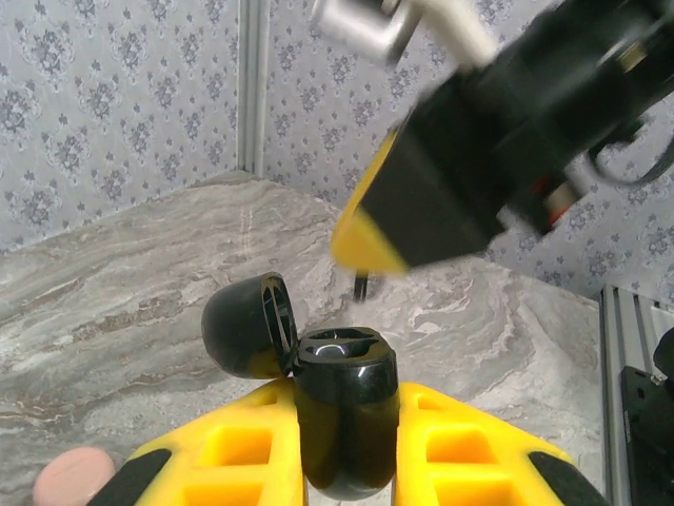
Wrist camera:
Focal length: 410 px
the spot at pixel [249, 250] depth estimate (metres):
0.605
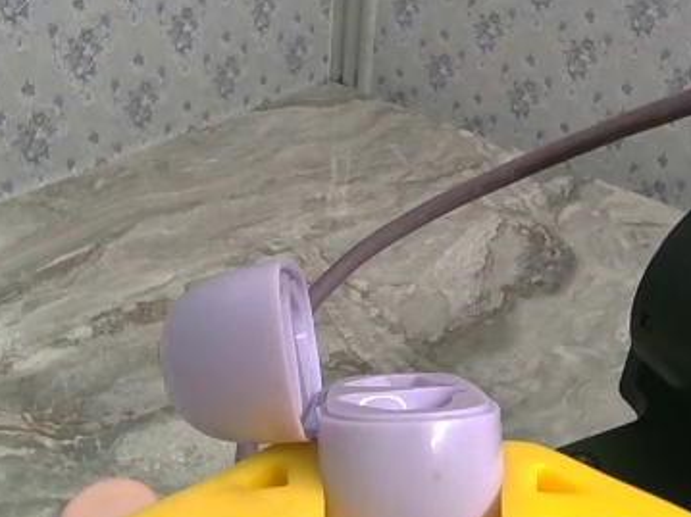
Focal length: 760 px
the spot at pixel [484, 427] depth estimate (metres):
0.073
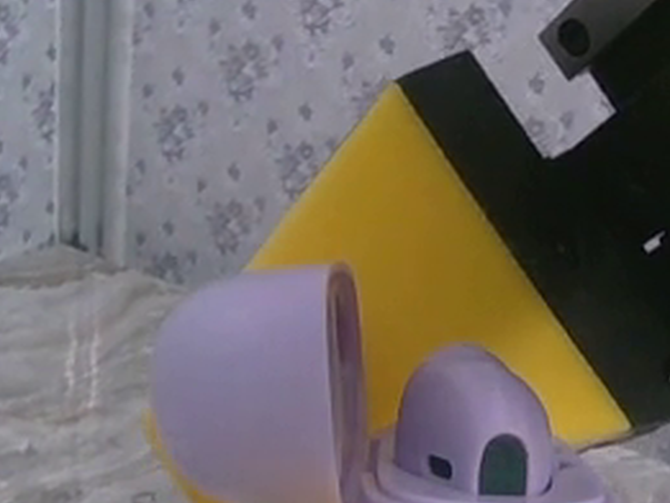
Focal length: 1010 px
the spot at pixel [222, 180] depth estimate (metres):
0.837
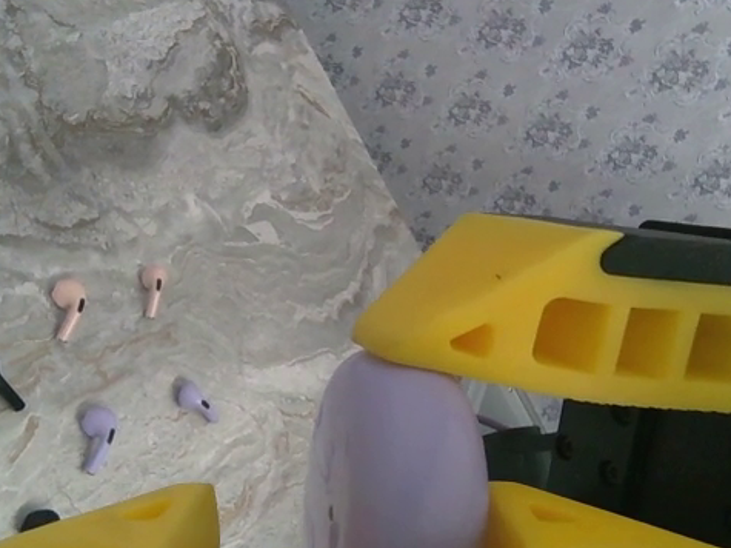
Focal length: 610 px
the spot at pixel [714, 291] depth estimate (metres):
0.083
